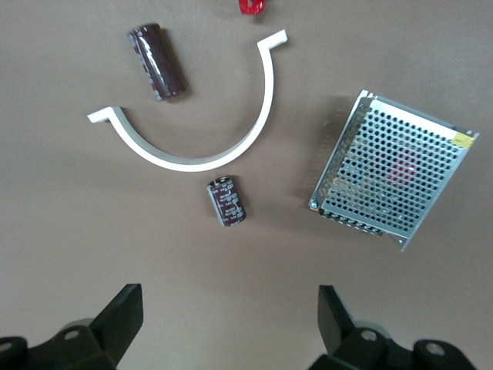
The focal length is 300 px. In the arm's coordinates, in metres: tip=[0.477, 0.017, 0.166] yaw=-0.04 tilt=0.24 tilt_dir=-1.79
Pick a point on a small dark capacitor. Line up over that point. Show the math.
Small dark capacitor: at (228, 202)
Where the gripper would land: (246, 194)
Error right in the picture ≈ -0.017 m
Error up in the picture ≈ -0.002 m
Picture right, in the arm's axes = (cos(yaw), sin(yaw)) = (cos(-0.04), sin(-0.04)) = (0.999, -0.040)
Picture up, in the arm's axes = (-sin(yaw), cos(yaw)) = (0.040, 0.999)
Move = error right * picture right + error up * picture up = -0.017 * (0.999, -0.040) + (-0.002) * (0.040, 0.999) = (-0.017, -0.001) m
Target = tip + move = (0.477, 0.017) + (-0.017, -0.001) = (0.460, 0.016) m
Length of the move = sqrt((-0.017)^2 + (-0.001)^2) = 0.017 m
Already lined up (within 0.02 m)? 0.017 < 0.02, so yes
